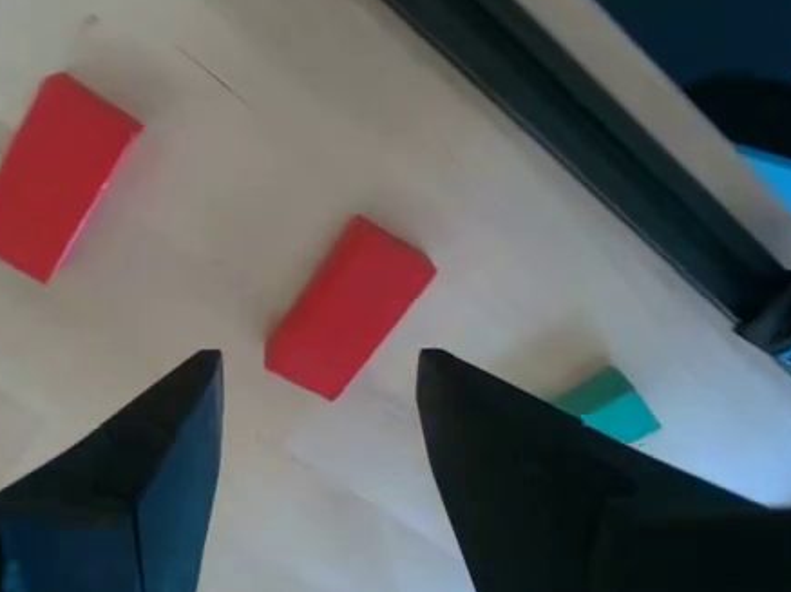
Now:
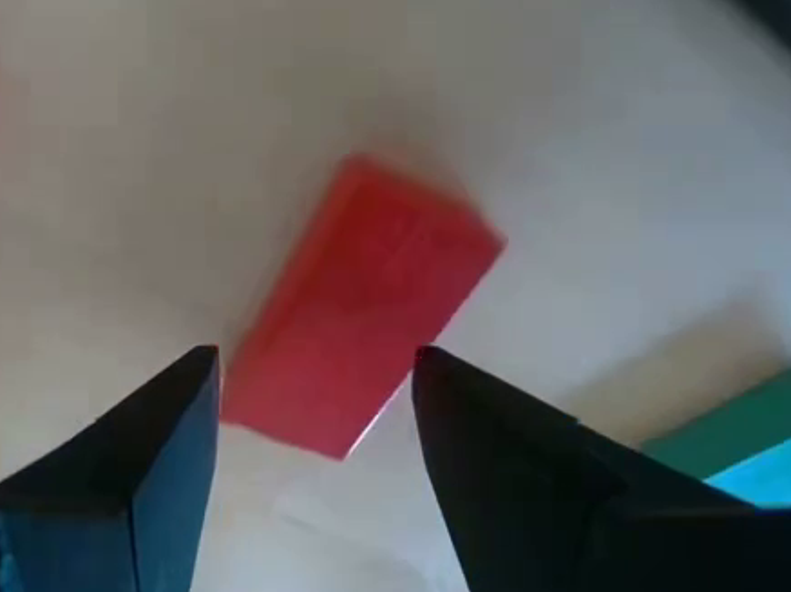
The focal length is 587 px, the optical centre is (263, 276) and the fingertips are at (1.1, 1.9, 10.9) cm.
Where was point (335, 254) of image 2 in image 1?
[341, 269]
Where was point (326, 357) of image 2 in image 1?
[332, 329]
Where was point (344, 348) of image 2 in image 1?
[343, 324]
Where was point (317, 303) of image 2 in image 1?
[329, 296]
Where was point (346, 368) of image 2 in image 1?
[344, 336]
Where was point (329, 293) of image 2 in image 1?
[336, 291]
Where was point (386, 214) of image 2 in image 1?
[371, 249]
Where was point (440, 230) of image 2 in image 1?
[401, 261]
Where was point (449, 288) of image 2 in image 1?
[404, 296]
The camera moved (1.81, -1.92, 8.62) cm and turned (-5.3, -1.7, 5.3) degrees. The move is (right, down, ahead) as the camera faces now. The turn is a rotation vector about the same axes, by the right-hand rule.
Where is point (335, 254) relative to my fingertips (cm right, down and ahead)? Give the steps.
Match in image 1: (341, 269)
Lens distortion: small
Without the rotation = (341, 269) rotated by (5.3, 1.7, -5.3) degrees = (356, 206)
Disparity in y = 206 − 254 = -48 px
Pixels from centre = 206 − 276 = -70 px
Depth = (focal length × move down − pixels from centre × move ahead) / disparity = (587 × (-1.92) − (-70) × 8.62) / (-48) = (-1127.04 − (-603.4)) / (-48) = -523.64 / (-48) = 10.9 cm
Right of the camera = (x − centre x) × depth / focal length = (335 − 263) × 10.9 / 587 = 1.3 cm
Down from the camera = (y − centre y) × depth / focal length = (254 − 276) × 10.9 / 587 = -0.4 cm
From the fingertips = (right, down, depth) − fingertips = (1.3, -0.4, 10.9) − (1.1, 1.9, 10.9) = (0.2, -2.3, 0.0) cm
Would closing now pinch that exact spot? no
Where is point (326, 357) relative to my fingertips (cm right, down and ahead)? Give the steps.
Match in image 1: (332, 329)
Lens distortion: small
Without the rotation = (332, 329) rotated by (5.3, 1.7, -5.3) degrees = (352, 267)
Disparity in y = 267 − 357 = -90 px
Pixels from centre = 267 − 276 = -9 px
Depth = (focal length × move down − pixels from centre × move ahead) / disparity = (587 × (-1.92) − (-9) × 8.62) / (-90) = (-1127.04 − (-77.58)) / (-90) = -1049.46 / (-90) = 11.7 cm
Right of the camera = (x − centre x) × depth / focal length = (326 − 263) × 11.7 / 587 = 1.3 cm
Down from the camera = (y − centre y) × depth / focal length = (357 − 276) × 11.7 / 587 = 1.6 cm
From the fingertips = (right, down, depth) − fingertips = (1.3, 1.6, 11.7) − (1.1, 1.9, 10.9) = (0.2, -0.3, 0.8) cm
Would closing now pinch that exact spot? maybe
